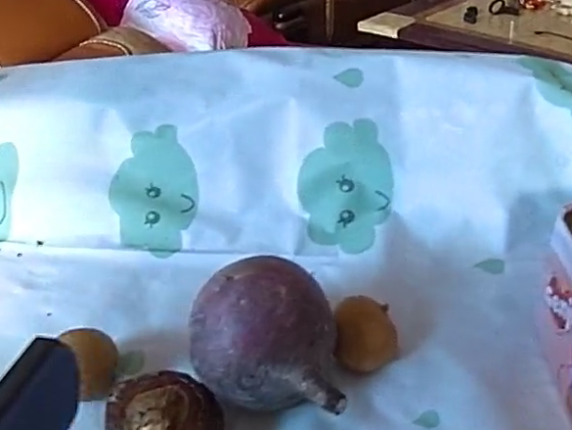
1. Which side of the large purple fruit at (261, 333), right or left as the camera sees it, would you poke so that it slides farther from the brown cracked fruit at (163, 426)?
left
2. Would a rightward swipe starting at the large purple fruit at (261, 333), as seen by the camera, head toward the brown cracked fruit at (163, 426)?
no
